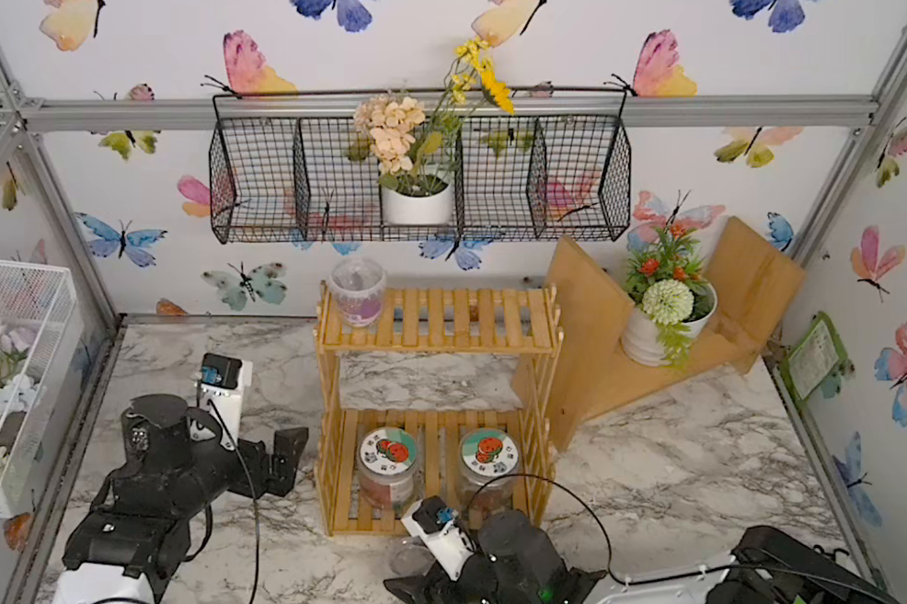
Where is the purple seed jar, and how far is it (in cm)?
(358, 282), 80.7 cm
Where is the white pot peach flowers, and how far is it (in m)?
(411, 145), 0.842 m
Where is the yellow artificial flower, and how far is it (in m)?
(473, 60), 0.834 m
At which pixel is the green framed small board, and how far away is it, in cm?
(820, 353), 112.5 cm
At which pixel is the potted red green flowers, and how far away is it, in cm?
(666, 280), 96.1 cm
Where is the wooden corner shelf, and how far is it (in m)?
(582, 370), 0.962 m
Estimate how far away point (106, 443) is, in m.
1.072
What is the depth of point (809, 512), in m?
0.992
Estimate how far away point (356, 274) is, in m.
0.812
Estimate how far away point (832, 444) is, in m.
1.112
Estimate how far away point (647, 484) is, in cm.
102.1
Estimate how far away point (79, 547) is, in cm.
54.8
